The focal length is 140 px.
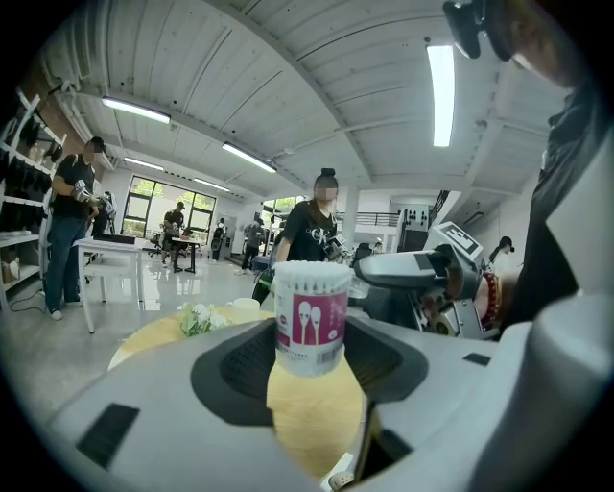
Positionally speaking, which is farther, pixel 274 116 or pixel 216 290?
pixel 216 290

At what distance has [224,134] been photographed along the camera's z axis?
2.10 m

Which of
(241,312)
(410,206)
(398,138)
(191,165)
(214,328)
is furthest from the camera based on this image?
(410,206)

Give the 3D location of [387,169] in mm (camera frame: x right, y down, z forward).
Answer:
(1617, -1586, 2549)

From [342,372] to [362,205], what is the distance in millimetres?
8302

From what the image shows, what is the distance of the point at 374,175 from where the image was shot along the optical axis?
2.87m

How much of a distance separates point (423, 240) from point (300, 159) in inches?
268.73

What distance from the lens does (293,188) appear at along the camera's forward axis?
4.43 meters

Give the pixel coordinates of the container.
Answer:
(311, 319)

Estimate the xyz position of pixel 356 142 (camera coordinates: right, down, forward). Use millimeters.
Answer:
(792, -1715, 2015)

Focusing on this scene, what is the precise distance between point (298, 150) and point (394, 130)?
1736 millimetres

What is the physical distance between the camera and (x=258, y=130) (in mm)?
2031

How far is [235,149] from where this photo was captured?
208.4 centimetres

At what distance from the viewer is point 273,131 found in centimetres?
204.6

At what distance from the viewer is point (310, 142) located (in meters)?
2.15

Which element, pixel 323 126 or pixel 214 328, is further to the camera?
pixel 323 126

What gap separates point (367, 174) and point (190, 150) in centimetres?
410.3

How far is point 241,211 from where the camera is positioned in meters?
5.36
